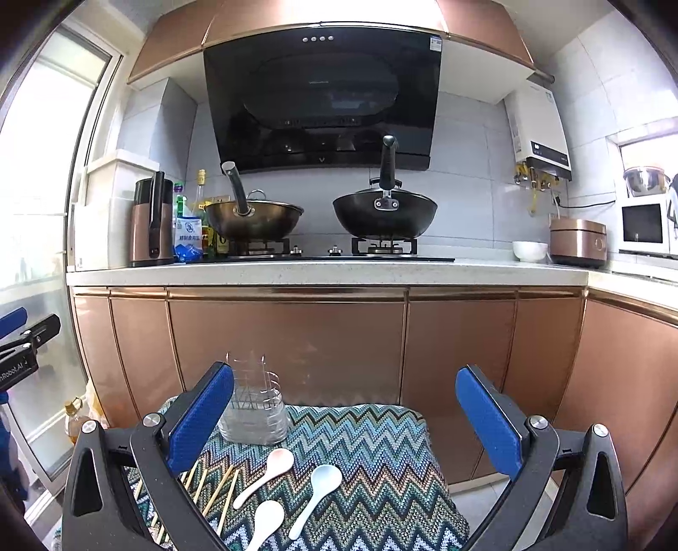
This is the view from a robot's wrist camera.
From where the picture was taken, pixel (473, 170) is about 102.3 centimeters away.
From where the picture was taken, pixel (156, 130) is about 70.6 centimeters away.
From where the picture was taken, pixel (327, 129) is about 85.6 centimeters away.
